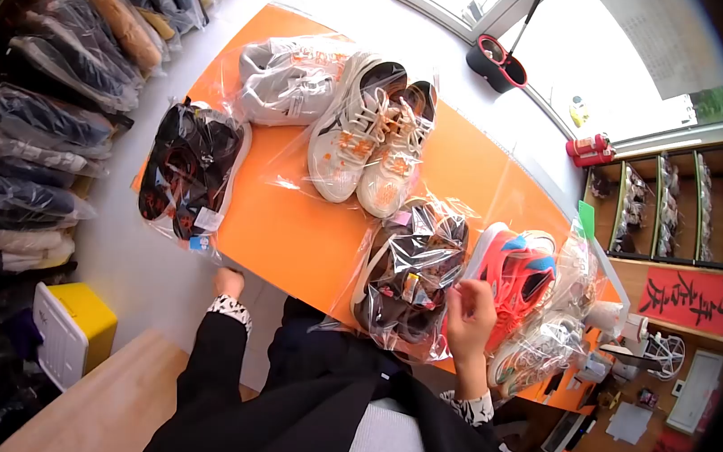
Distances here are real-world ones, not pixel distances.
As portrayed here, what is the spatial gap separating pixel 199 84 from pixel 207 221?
0.342 m

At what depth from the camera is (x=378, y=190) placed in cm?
51.1

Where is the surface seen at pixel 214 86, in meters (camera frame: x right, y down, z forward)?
(-0.306, -0.302, 0.471)

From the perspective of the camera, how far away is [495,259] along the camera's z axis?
0.506m

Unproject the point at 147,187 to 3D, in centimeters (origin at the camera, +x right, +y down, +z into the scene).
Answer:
(-43.9, -8.2, 43.6)

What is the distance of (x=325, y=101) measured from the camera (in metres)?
0.491

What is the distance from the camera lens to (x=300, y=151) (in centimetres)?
51.7

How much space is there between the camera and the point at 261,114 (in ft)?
1.543

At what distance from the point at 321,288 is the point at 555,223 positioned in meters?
0.764

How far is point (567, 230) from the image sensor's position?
0.736 meters

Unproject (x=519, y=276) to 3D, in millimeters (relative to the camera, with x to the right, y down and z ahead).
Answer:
(334, 105, 501)

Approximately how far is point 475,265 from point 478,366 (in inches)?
9.77

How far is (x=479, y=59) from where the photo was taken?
1.473 meters

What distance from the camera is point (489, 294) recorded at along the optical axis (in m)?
0.341

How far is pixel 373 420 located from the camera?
247mm
